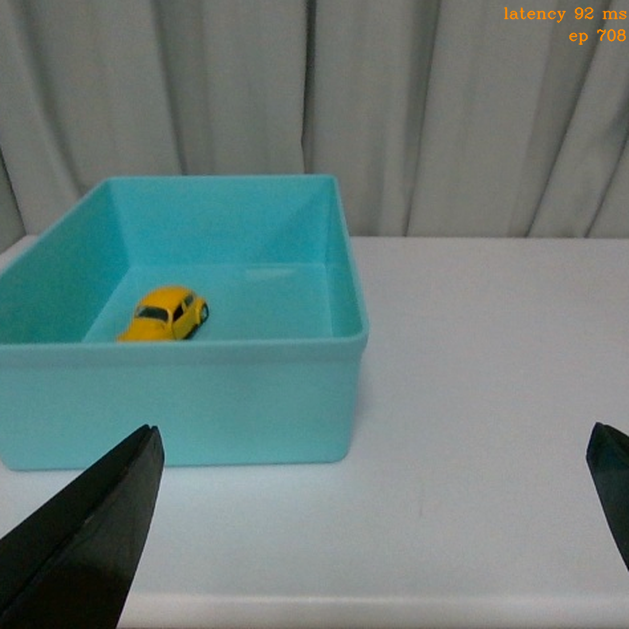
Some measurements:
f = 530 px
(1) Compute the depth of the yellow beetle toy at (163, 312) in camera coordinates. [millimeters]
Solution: It's about 441 mm away.
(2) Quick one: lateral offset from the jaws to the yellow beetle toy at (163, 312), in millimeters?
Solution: Probably 138 mm to the left.
